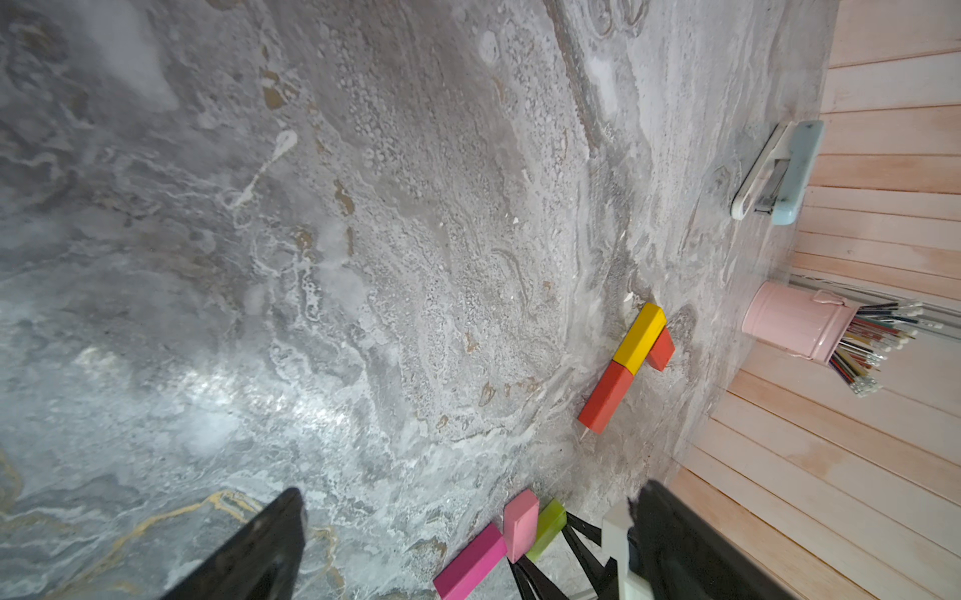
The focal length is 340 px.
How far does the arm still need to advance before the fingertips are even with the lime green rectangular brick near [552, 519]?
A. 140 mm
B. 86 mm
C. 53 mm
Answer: A.
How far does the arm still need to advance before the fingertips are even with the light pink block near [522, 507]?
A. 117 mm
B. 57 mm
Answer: A.
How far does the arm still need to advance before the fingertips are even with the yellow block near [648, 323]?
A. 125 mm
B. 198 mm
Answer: B.
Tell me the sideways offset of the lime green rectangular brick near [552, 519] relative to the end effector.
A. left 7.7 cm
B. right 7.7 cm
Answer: B.
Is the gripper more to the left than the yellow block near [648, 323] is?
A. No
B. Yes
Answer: B.
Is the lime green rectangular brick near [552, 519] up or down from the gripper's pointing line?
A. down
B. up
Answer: A.
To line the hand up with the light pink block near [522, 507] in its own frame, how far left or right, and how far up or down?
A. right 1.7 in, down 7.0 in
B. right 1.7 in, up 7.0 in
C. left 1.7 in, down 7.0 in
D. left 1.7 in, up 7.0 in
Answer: A.
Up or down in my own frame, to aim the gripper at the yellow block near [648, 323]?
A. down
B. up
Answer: A.
